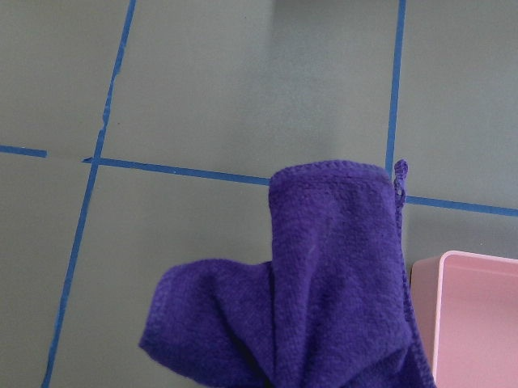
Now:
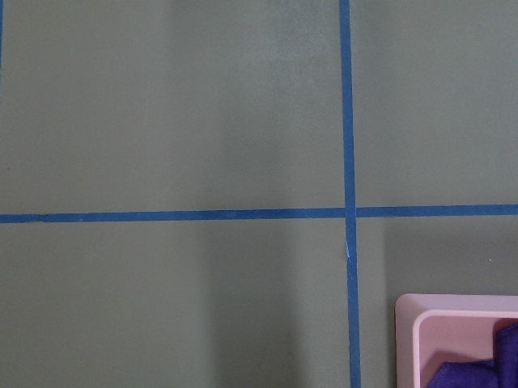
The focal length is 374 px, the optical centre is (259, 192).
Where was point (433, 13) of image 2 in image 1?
[457, 69]
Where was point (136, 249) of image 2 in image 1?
[217, 201]
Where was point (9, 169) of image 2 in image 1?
[119, 124]
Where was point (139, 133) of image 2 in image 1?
[233, 114]
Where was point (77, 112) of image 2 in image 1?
[184, 91]
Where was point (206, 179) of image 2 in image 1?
[281, 156]
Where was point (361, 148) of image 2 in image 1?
[398, 152]
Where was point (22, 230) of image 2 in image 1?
[122, 173]
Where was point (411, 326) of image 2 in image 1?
[438, 260]
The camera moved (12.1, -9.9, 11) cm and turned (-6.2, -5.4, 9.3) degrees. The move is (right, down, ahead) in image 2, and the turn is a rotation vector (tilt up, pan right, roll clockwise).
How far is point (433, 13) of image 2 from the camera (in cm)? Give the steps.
In image 1: (457, 69)
Lens distortion: small
Corrected for the turn = (457, 69) rotated by (6.2, 5.4, -9.3) degrees = (487, -24)
Parallax in x = 487 - 433 = 54 px
Pixels from centre = 487 - 259 = 228 px
Depth = (focal length * move right - pixels from centre * move ahead) / parallax = (374 * 12.1 - 228 * 11) / 54 = (4525.4 - 2508) / 54 = 2017.4 / 54 = 37.4 cm
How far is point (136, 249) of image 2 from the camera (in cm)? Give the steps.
In image 1: (217, 201)
Lens distortion: small
Corrected for the turn = (217, 201) rotated by (6.2, 5.4, -9.3) degrees = (251, 164)
Parallax in x = 251 - 136 = 115 px
Pixels from centre = 251 - 259 = -8 px
Depth = (focal length * move right - pixels from centre * move ahead) / parallax = (374 * 12.1 - (-8) * 11) / 115 = (4525.4 - (-88)) / 115 = 4613.4 / 115 = 40.1 cm
